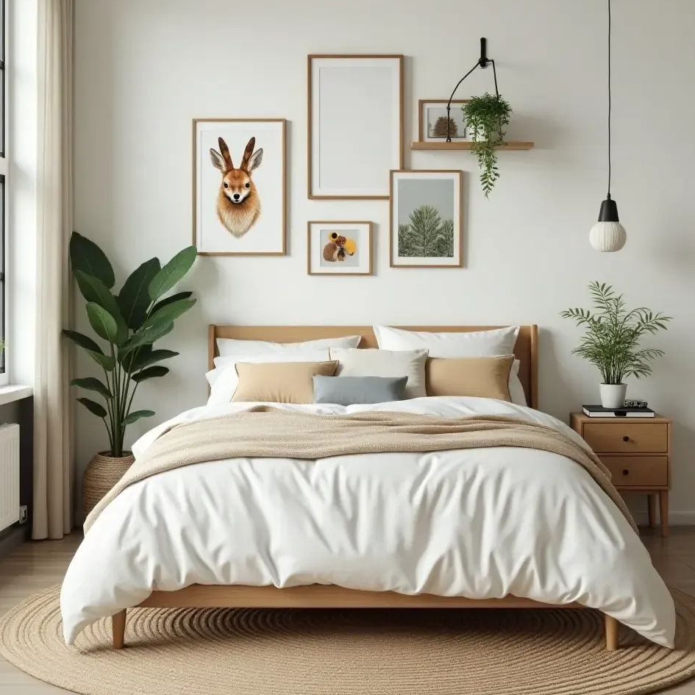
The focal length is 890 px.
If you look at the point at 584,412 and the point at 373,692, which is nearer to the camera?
the point at 373,692

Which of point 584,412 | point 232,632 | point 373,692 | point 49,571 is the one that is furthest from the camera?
point 584,412

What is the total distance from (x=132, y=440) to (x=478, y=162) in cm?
255

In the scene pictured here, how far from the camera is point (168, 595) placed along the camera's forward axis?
2953mm

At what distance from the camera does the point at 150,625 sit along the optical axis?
10.6ft

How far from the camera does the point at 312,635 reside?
3.16 meters

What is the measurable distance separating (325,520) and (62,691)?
96cm

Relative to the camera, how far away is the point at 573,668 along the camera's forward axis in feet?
9.39

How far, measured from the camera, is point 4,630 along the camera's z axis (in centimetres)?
325

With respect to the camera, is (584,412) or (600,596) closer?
(600,596)

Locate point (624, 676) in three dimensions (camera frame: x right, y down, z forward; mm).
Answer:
(876, 1041, 2782)

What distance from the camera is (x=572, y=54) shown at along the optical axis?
5.01 meters

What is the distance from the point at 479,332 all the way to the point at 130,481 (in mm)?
2469

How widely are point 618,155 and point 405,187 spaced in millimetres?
1227

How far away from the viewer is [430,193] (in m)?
5.06

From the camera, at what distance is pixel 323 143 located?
5054 millimetres

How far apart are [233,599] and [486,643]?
0.90 m

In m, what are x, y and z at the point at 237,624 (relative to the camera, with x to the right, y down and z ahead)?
(-0.41, 1.02, 3.27)

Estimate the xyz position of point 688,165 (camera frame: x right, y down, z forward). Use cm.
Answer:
(193, -103, 501)

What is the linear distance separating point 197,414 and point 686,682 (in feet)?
7.47

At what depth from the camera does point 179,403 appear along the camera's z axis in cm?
511

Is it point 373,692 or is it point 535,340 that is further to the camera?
point 535,340

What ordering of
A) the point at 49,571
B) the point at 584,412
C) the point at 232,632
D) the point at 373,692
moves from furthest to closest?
the point at 584,412 > the point at 49,571 > the point at 232,632 > the point at 373,692
